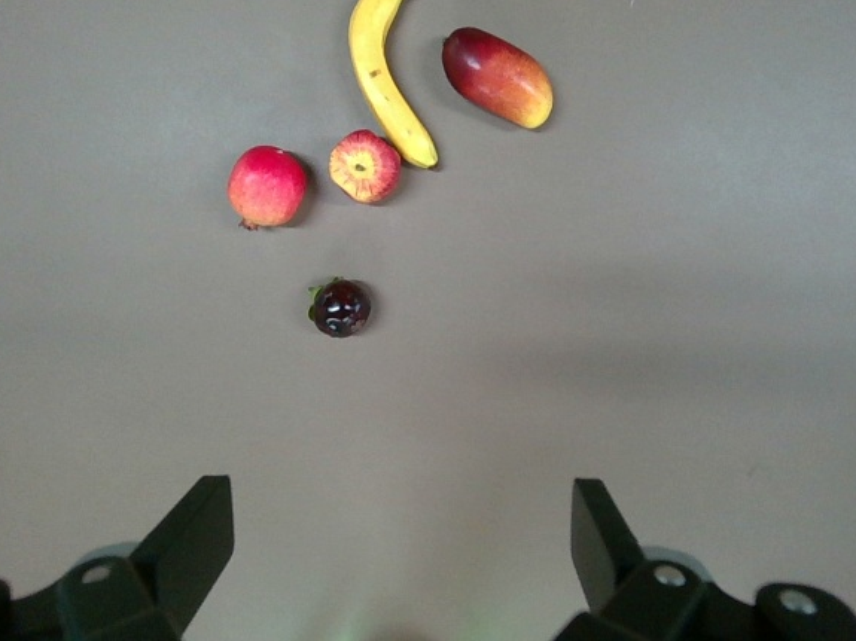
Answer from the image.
distance left right from fingers to the apple at column 363, row 165? I need it in centimetres. Roughly is fine.
6 left
How far ahead of the fingertips, in the direction they point, is the apple at column 363, row 165? I need it in centimetres. Roughly is fine. Just the number.
40
